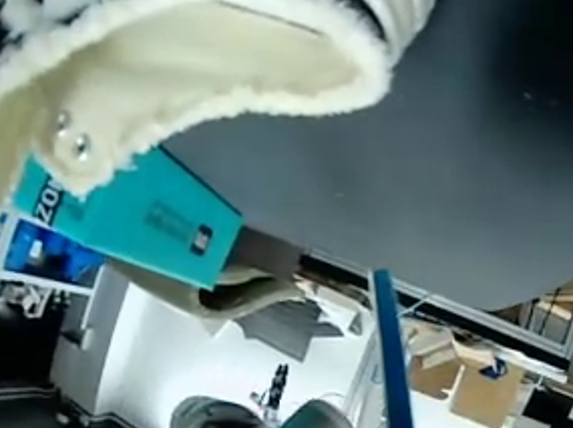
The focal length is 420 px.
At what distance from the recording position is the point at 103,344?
3.760 metres

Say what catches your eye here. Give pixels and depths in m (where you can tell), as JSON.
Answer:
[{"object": "shoe", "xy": [177, 29]}, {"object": "teal shoebox", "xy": [125, 218], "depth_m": 0.512}, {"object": "insole", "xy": [395, 388]}]

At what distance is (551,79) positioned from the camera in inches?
5.18

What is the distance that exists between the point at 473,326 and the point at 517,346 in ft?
0.529

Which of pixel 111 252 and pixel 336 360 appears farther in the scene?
pixel 336 360

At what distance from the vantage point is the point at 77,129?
17.1 centimetres

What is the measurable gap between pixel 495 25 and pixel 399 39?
0.144 ft

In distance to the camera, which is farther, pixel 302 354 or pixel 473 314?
pixel 302 354

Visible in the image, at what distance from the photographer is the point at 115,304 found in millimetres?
3832

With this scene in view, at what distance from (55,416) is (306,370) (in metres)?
2.678

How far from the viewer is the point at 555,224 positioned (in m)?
0.229

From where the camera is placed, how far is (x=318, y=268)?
1445mm

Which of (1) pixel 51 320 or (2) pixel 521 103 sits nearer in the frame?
(2) pixel 521 103

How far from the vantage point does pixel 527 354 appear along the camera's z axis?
110.6 centimetres

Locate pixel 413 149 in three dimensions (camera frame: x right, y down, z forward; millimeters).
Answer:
(75, -41, 248)

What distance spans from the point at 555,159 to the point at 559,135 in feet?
0.069

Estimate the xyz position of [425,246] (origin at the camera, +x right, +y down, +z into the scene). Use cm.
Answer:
(14.8, 3.3, 43.4)

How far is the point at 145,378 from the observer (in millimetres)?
3808
